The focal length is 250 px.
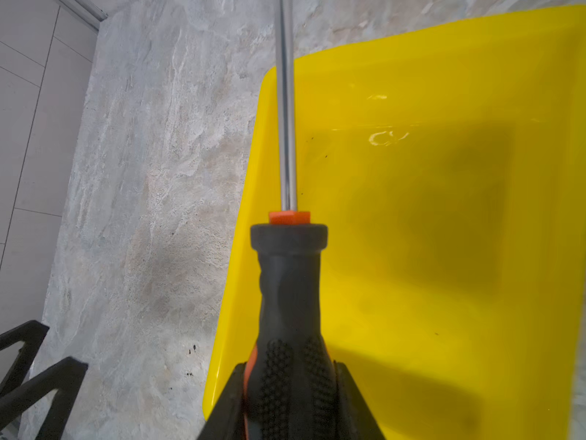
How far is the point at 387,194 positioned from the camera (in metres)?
0.209

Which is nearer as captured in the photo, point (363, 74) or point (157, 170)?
point (363, 74)

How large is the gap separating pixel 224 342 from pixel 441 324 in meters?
0.160

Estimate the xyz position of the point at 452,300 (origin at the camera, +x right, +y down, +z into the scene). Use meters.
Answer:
(0.116, 0.055, 0.175)

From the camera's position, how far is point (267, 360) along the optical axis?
0.233 ft

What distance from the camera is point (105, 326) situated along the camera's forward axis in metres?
0.353

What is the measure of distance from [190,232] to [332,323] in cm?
19.9

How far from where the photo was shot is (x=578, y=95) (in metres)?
0.105

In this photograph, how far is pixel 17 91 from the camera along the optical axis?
451 millimetres

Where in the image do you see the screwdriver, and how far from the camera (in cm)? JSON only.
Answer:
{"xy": [289, 290], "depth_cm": 7.3}

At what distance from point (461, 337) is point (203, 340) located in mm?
245

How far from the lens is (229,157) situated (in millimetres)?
300

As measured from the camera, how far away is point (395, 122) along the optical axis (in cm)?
20.4

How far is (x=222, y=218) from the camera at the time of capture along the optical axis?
289 millimetres

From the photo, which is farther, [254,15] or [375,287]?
[254,15]

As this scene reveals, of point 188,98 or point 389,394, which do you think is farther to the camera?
point 188,98

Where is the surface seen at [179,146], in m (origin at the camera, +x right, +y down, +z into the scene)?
(-0.157, -0.094, 0.346)

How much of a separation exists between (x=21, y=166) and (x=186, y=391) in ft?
1.592
